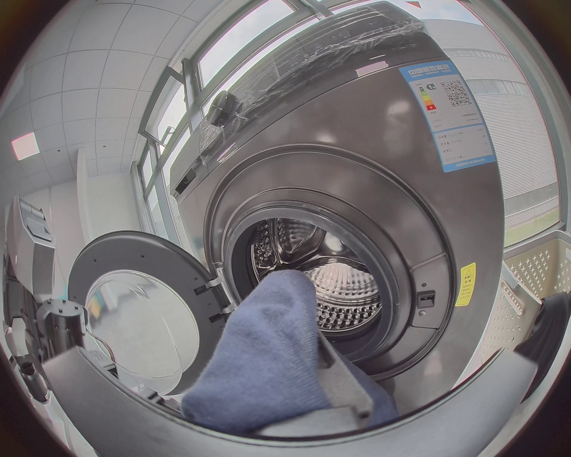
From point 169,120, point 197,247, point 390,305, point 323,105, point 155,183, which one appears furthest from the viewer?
point 155,183

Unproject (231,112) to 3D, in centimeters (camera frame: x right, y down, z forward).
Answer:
(-8.0, -17.1, 18.8)

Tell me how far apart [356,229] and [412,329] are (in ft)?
0.536

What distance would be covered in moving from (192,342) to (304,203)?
403 mm

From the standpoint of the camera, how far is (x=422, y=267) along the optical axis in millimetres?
129

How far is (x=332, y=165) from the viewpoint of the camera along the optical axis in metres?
0.154

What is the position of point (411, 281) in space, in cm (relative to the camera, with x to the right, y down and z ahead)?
(14.4, 6.1, 14.0)

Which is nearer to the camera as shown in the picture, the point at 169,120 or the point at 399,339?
the point at 399,339

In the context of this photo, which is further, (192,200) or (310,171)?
(192,200)

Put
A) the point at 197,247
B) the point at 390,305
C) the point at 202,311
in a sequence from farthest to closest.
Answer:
1. the point at 197,247
2. the point at 202,311
3. the point at 390,305

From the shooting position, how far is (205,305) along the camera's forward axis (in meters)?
0.304

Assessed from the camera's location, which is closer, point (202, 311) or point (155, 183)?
point (202, 311)

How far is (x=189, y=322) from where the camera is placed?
283 mm

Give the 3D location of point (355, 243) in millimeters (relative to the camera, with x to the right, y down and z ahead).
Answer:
(77, 17, 161)

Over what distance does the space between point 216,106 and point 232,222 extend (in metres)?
0.199

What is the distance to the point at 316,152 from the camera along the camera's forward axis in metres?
0.156

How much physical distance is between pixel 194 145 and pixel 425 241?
39.4cm

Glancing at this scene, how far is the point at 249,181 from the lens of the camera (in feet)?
0.725

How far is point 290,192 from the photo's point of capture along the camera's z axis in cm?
19.4

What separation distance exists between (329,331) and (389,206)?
0.312m

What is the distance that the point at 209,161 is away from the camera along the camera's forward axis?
0.244 m

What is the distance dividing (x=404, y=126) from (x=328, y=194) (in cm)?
10.5

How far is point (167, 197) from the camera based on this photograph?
213.4 centimetres
